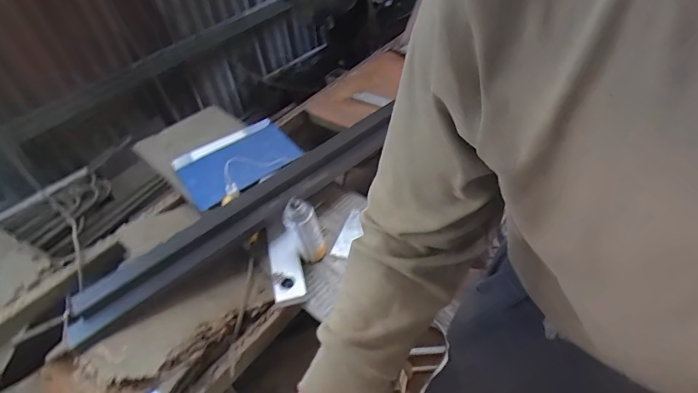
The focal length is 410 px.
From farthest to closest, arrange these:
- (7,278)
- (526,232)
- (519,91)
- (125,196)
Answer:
(125,196)
(7,278)
(526,232)
(519,91)

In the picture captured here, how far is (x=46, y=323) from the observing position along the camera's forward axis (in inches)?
45.61

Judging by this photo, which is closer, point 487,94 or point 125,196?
point 487,94

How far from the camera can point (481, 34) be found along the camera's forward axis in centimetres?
24.3

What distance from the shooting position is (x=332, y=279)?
2.799 feet

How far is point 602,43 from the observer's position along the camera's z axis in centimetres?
20.6

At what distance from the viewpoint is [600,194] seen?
251 mm

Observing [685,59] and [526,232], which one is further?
[526,232]

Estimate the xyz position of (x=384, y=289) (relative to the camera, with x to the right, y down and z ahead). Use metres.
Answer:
(0.035, 0.091, 0.404)

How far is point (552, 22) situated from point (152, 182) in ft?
5.563

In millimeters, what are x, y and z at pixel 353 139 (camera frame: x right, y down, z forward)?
(10, -154, 1097)

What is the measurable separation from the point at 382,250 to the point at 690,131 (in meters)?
0.261

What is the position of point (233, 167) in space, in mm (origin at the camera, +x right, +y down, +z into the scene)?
(-285, -71, 997)

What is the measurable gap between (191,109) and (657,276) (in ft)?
6.926

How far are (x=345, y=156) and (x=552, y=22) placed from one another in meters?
0.814

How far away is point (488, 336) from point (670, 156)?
1.688ft

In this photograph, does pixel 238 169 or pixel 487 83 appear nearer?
pixel 487 83

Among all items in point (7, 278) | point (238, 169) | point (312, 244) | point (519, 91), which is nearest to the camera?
point (519, 91)

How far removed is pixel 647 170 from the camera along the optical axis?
0.734 feet

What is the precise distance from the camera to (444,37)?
255mm

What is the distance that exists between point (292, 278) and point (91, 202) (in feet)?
3.514

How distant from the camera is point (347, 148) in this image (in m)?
1.063

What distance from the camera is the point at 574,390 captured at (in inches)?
23.59
